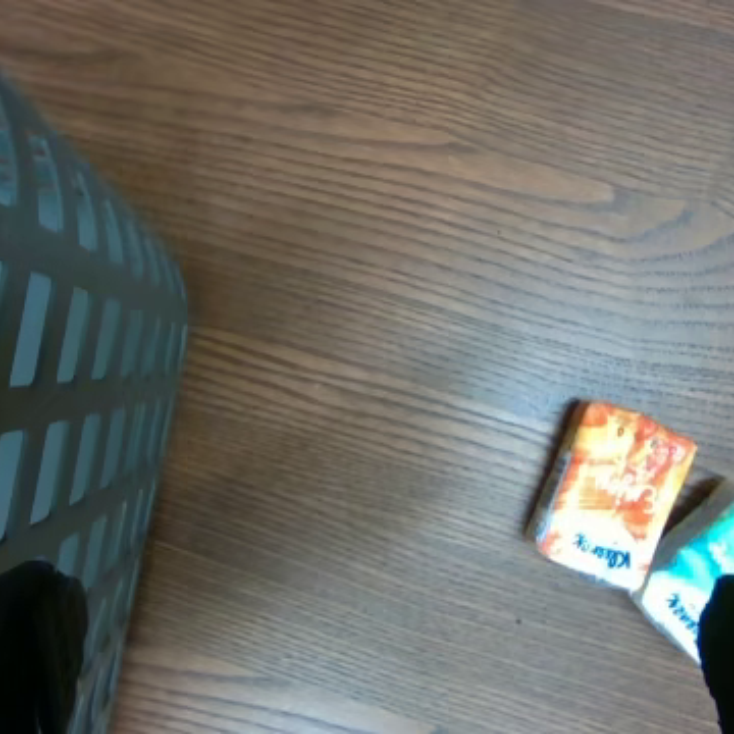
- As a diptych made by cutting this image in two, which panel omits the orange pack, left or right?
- left
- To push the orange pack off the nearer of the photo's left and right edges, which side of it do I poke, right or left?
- left
